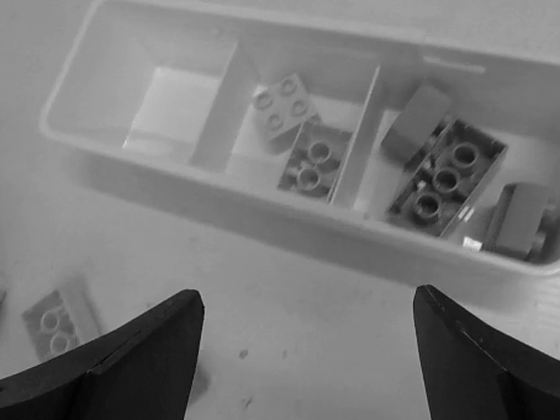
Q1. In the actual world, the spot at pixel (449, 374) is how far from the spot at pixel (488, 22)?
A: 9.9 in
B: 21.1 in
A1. A

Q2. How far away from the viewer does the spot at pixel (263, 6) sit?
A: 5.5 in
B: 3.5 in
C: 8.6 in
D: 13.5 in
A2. D

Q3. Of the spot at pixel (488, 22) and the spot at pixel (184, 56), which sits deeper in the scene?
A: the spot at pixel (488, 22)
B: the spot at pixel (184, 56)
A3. B

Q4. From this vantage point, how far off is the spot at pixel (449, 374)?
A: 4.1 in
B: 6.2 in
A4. A

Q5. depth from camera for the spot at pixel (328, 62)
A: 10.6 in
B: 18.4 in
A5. A

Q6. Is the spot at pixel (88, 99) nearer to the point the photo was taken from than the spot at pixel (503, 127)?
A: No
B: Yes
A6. A

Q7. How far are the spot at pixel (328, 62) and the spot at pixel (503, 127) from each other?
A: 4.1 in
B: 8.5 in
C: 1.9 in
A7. A

